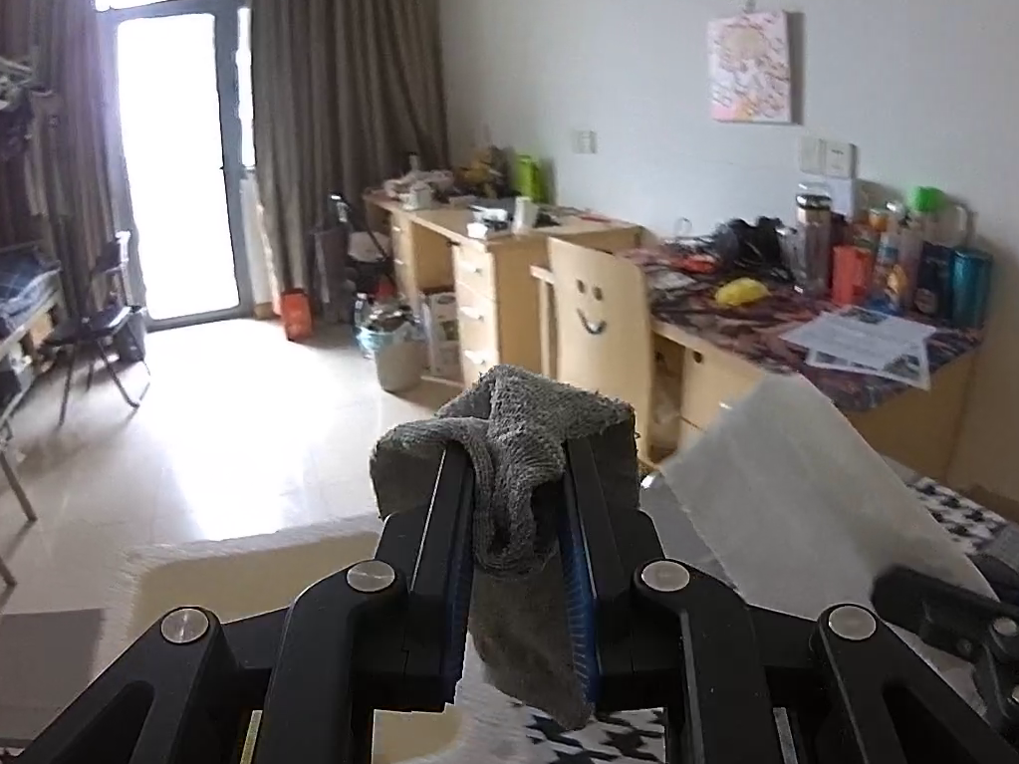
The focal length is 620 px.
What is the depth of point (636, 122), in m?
2.008
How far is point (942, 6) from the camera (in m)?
0.937
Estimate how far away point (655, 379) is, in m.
1.215
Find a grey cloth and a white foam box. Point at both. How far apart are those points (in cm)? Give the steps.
Grey cloth: pixel (512, 422), depth ~ 11.2 cm
White foam box: pixel (440, 314), depth ~ 259.6 cm
Gap across the image ~ 31.4 cm
Depth gap = 259.6 - 11.2 = 248.4 cm
Distance = sqrt(gap across the image**2 + depth gap**2) = sqrt(31.4**2 + 248.4**2) = 250.4 cm
